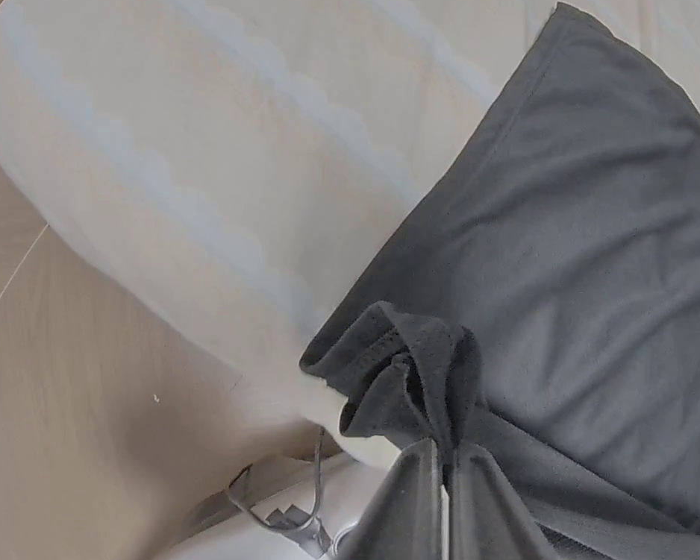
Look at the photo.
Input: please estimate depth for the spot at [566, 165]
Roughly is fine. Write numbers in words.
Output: Nineteen centimetres
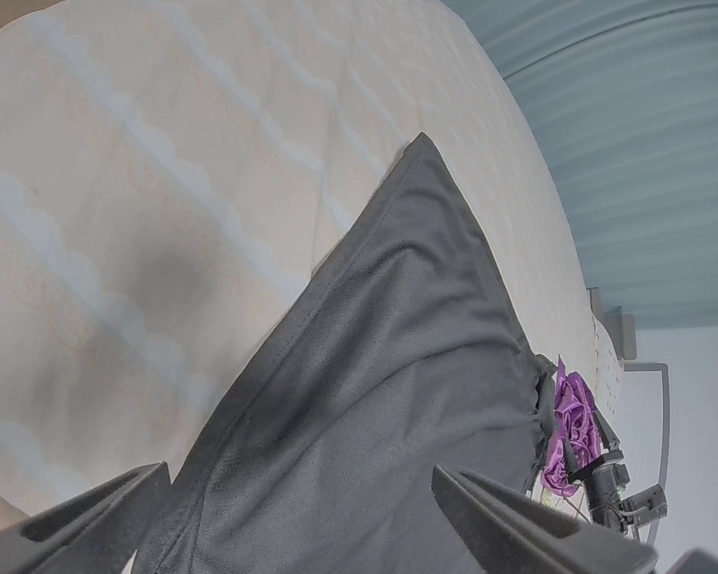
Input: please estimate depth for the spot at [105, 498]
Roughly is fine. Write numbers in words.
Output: Four centimetres
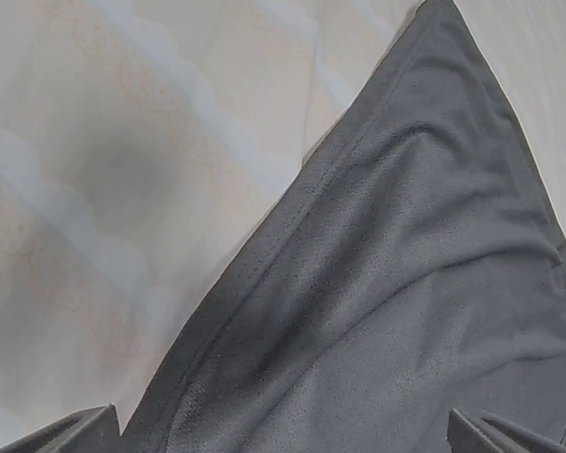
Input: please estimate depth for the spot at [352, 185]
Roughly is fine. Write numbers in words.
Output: Nineteen centimetres
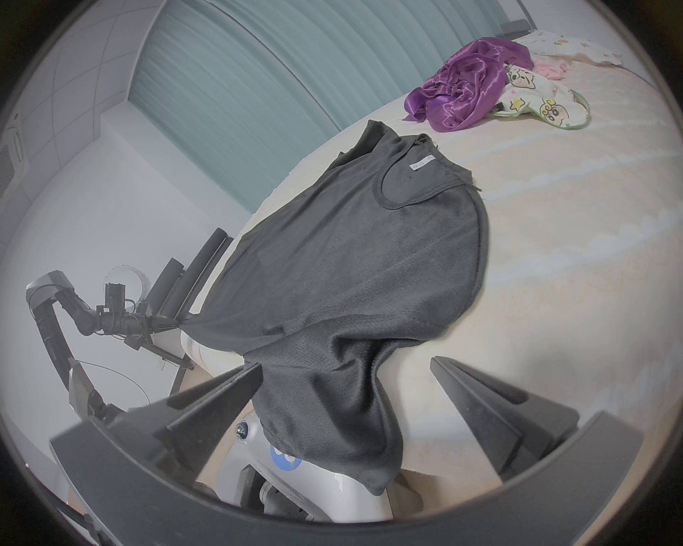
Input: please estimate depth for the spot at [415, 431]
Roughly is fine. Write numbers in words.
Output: Seven centimetres
